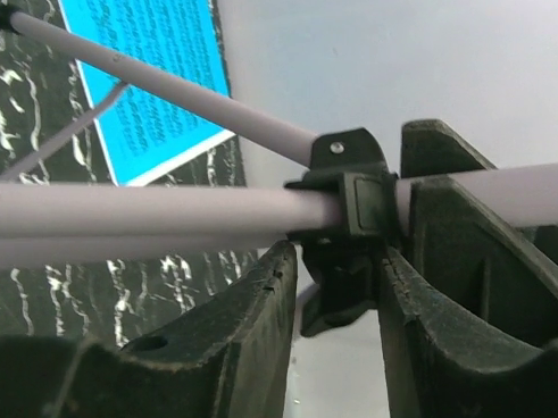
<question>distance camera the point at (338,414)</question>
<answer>The point at (338,414) lies at roughly 880 millimeters from the camera.</answer>
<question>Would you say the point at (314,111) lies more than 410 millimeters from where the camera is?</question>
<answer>yes</answer>
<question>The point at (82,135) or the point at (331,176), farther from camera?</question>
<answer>When the point at (82,135) and the point at (331,176) are compared by camera distance, the farther is the point at (82,135).</answer>
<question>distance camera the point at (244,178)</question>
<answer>Relative to the camera, the point at (244,178) sits at a depth of 762 millimeters.</answer>
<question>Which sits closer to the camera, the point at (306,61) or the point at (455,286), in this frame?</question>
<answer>Of the point at (306,61) and the point at (455,286), the camera is closer to the point at (455,286).</answer>
